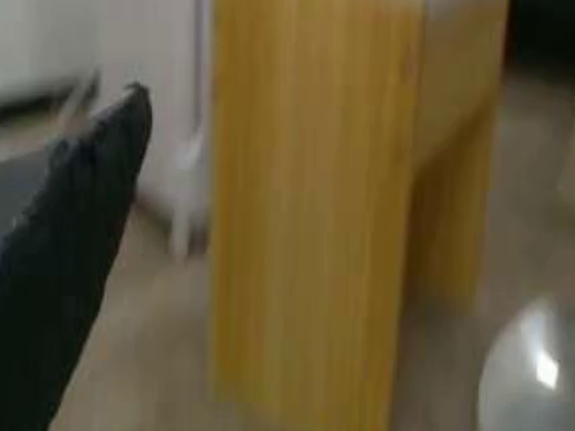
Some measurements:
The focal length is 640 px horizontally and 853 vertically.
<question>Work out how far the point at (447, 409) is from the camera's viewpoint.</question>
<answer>0.811 meters.</answer>
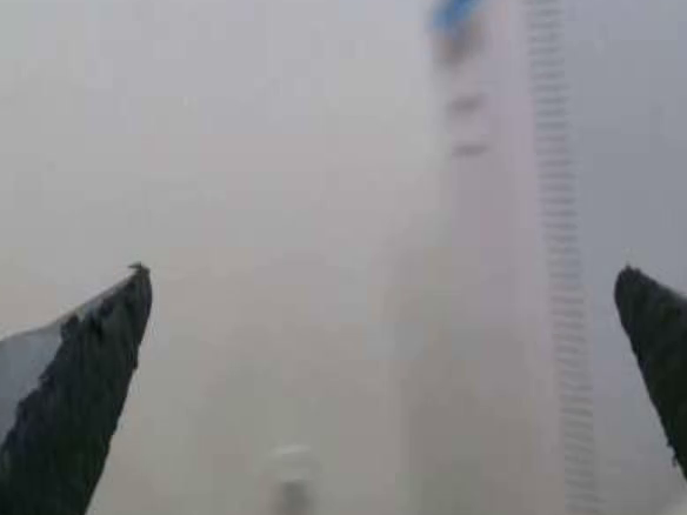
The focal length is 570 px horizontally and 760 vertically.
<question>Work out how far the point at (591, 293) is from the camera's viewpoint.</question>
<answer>0.833 meters.</answer>
